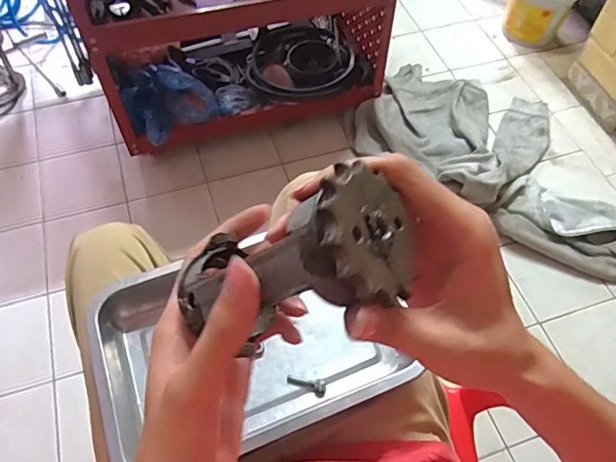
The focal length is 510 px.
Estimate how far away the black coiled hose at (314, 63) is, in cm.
141.6
